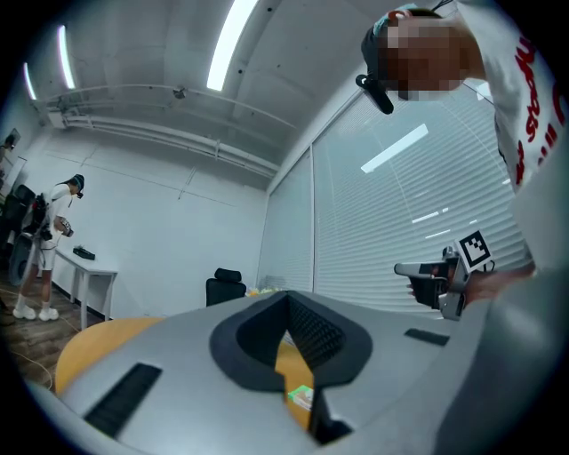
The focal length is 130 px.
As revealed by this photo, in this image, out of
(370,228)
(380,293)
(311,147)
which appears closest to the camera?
(380,293)

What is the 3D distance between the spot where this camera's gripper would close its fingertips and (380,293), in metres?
0.501

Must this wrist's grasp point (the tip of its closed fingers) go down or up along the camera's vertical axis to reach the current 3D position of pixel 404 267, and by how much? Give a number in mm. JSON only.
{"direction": "down", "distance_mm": 25}

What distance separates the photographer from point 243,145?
229.4 cm

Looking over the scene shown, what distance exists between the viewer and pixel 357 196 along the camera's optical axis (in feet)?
2.039

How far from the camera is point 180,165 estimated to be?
5.584 feet

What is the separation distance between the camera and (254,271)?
5.505 ft

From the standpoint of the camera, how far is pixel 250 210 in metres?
2.093

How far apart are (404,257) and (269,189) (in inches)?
77.09

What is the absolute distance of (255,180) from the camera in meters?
2.328

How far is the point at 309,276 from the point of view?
2.547 ft

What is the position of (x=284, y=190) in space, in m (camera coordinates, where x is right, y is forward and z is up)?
(-0.012, 1.529, 0.441)

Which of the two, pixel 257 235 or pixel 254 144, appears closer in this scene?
pixel 257 235

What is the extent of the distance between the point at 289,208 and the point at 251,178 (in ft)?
4.606

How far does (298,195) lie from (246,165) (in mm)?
1170

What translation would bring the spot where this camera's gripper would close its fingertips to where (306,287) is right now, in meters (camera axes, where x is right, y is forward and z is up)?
(0.123, 0.669, -0.314)

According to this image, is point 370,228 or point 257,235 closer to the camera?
point 370,228

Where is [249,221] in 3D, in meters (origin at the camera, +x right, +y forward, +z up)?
(-0.552, 2.026, 0.100)

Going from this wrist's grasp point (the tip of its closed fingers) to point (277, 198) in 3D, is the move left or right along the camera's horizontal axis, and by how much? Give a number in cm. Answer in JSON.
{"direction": "left", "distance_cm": 9.8}

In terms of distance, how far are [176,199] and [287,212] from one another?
62.73 inches

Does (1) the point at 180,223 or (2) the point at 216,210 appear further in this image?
(2) the point at 216,210

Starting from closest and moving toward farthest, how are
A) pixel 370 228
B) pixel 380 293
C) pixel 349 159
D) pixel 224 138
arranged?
1. pixel 380 293
2. pixel 370 228
3. pixel 349 159
4. pixel 224 138

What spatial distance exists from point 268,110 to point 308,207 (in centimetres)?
195.7

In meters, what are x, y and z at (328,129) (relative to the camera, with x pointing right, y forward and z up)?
(0.386, 0.999, 0.882)

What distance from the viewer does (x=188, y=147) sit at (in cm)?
147.7

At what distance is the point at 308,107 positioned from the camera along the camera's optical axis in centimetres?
157.2

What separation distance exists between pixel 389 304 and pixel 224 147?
7.173 feet
